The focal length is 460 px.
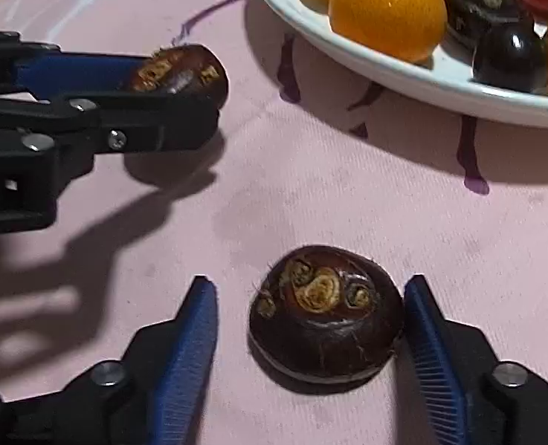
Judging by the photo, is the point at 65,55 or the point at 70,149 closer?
the point at 70,149

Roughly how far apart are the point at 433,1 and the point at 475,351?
0.423 ft

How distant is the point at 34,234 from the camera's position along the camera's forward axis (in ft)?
0.537

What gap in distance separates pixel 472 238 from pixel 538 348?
4.4cm

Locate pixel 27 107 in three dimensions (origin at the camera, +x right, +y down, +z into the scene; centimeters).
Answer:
(-6.0, -2.6, 9.7)

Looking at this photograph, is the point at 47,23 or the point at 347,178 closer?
the point at 347,178

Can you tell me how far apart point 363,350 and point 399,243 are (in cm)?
4.7

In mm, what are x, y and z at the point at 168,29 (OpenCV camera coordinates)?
(-60, -104, 231)

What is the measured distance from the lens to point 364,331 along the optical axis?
0.111 meters

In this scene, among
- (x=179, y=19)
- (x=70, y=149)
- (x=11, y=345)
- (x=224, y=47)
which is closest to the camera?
(x=70, y=149)

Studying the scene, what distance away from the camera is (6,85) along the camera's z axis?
145mm

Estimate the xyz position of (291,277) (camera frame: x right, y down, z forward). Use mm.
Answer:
(5, 15, 121)

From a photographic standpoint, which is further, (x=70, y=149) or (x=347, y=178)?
(x=347, y=178)

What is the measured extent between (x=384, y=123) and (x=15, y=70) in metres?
0.144

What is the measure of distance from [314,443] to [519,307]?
0.073 metres

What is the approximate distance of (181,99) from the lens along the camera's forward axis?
13.4 centimetres

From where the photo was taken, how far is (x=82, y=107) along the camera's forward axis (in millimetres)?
107

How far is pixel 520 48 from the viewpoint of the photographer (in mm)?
138

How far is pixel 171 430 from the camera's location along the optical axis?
77 millimetres

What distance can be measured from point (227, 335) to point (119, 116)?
0.233 feet

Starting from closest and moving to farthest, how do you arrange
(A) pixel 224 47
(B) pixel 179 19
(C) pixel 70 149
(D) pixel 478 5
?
(C) pixel 70 149 → (D) pixel 478 5 → (A) pixel 224 47 → (B) pixel 179 19

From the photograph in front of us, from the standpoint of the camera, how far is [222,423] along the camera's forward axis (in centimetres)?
12.0

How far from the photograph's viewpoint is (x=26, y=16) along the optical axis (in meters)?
0.264
